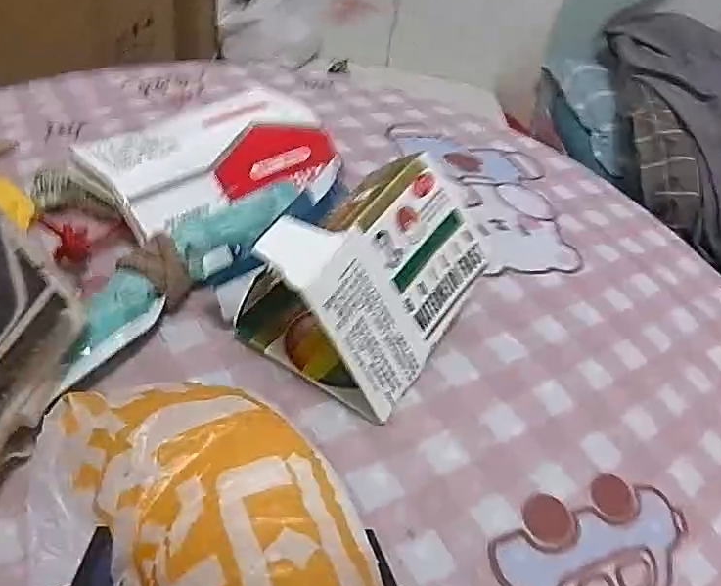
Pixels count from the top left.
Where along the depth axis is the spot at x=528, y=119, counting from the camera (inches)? Approximately 58.0 in.
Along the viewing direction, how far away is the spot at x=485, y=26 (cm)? Somewhere near 135.1 cm.
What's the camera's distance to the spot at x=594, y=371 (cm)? About 20.5 cm.
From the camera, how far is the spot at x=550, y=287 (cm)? 23.9 cm, roughly.
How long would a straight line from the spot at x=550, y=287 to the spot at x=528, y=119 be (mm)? ~1361 mm
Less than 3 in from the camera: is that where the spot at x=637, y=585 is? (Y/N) N.
